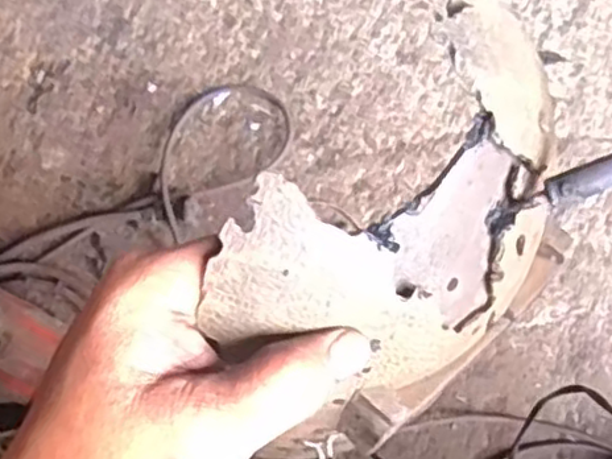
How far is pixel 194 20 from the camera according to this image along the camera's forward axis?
3.220 feet

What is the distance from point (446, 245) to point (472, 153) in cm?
3.2

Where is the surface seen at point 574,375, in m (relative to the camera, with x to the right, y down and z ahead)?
(0.268, 0.145, 0.777)

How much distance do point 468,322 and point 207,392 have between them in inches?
4.09

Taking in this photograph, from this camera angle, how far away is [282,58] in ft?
3.10

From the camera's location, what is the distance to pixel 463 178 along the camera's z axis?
0.27 metres

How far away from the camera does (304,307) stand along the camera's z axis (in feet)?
0.84

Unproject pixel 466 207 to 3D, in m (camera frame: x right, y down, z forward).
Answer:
(0.055, -0.007, 0.273)

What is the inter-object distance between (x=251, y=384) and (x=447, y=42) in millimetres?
126

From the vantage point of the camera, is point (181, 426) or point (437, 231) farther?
point (437, 231)

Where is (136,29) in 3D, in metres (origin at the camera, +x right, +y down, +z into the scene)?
(-0.193, -0.232, 0.987)

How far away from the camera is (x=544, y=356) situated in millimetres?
789

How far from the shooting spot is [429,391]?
313 millimetres

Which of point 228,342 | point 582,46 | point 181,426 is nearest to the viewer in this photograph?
point 181,426

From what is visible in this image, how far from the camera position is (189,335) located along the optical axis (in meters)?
0.26

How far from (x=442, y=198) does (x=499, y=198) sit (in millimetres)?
31

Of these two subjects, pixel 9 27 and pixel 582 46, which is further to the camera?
pixel 9 27

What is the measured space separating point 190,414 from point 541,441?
608mm

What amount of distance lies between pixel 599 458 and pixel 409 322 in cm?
56.5

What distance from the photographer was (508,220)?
0.28 metres

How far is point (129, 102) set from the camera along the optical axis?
0.95m

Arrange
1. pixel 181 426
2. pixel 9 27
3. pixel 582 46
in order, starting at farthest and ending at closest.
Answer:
1. pixel 9 27
2. pixel 582 46
3. pixel 181 426
